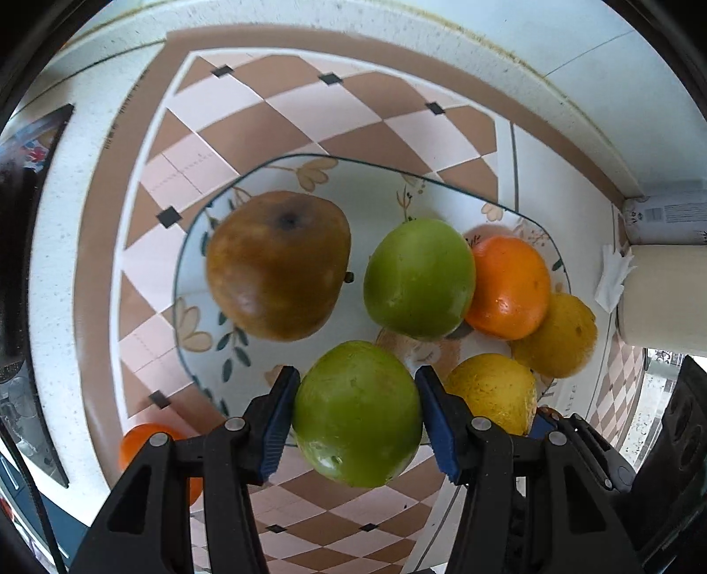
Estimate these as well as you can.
please estimate depth for the floral plate located at 248,353
(A) 305 mm
(B) 66 mm
(C) 30 mm
(D) 141 mm

(D) 141 mm

please estimate depth for the brown pear located at 279,269
(A) 42 mm
(B) 84 mm
(C) 11 mm
(D) 21 mm

(B) 84 mm

please estimate depth for the checkered mat located at 309,115
(A) 223 mm
(B) 147 mm
(C) 97 mm

(B) 147 mm

please estimate depth for the green apple located at 420,278
(A) 108 mm
(B) 67 mm

(A) 108 mm

please estimate depth for the spot at 286,354
(A) 256 mm
(B) 50 mm
(C) 148 mm
(D) 86 mm

(C) 148 mm

please estimate depth for the yellow orange located at 557,336
(A) 83 mm
(B) 134 mm

(B) 134 mm

Looking at this photo, is the spot at 321,314 farther from the camera than the spot at 389,115?
(A) Yes
(B) No

(B) No

Range to the yellow lemon located at 495,393?
(A) 163 mm
(B) 78 mm
(C) 113 mm
(D) 54 mm

(C) 113 mm

